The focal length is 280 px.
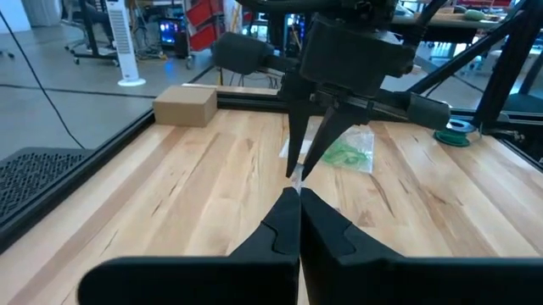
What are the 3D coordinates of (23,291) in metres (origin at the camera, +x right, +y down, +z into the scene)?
(-0.228, 0.124, 0.248)

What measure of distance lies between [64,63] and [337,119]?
4830 mm

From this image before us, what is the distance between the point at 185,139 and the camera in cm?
51.8

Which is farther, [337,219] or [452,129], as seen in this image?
[452,129]

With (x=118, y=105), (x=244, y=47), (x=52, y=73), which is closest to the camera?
(x=244, y=47)

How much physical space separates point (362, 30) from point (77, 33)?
17.579ft

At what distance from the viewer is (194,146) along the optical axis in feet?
1.630

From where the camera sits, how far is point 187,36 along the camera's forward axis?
3.553 metres

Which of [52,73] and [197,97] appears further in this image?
[52,73]

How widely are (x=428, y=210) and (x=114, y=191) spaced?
43.0 centimetres

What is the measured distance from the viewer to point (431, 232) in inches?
13.17

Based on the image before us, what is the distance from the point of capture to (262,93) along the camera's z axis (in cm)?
73.0

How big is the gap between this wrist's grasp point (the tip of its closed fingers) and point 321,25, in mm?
124

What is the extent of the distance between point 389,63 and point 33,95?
3.625 m

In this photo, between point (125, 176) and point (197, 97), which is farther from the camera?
point (197, 97)

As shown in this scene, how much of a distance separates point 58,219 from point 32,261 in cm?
6.2

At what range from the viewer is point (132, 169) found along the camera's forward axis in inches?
16.72

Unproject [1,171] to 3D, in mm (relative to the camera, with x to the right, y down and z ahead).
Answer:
(-657, 39, 657)

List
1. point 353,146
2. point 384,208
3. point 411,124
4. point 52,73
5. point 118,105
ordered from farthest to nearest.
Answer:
point 52,73 > point 118,105 > point 411,124 > point 353,146 > point 384,208

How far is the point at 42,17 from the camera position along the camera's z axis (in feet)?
12.995

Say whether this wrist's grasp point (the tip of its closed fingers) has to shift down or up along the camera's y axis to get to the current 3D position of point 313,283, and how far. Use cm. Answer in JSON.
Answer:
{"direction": "down", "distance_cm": 1.7}

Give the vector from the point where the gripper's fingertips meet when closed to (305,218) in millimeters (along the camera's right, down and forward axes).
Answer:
(-1, 0, -28)

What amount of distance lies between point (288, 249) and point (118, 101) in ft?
10.187

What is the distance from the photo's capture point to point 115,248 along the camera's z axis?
0.964 feet

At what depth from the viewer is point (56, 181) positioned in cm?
36.0

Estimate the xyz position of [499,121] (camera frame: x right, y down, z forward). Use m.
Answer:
(0.502, -0.075, 0.604)

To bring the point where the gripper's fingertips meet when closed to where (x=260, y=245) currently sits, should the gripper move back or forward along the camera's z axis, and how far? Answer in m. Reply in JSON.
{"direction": "back", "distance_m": 0.047}
